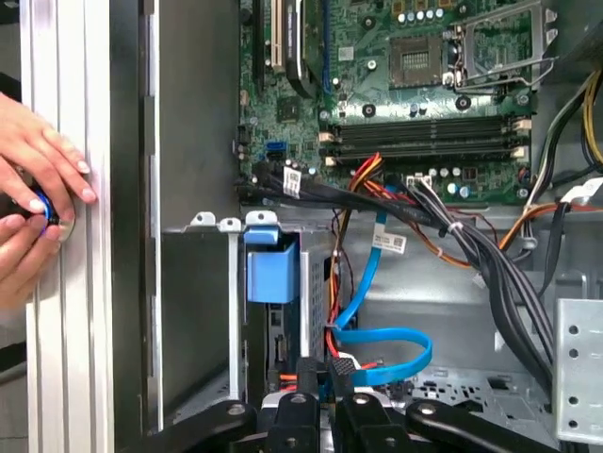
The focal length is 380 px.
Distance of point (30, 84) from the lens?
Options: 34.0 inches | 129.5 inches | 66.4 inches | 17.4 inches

17.4 inches

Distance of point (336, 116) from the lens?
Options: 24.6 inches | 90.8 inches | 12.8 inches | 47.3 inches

12.8 inches

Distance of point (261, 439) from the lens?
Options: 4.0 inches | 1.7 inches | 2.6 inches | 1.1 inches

4.0 inches

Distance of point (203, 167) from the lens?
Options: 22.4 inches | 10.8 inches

10.8 inches

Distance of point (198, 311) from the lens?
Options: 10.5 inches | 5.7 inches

10.5 inches

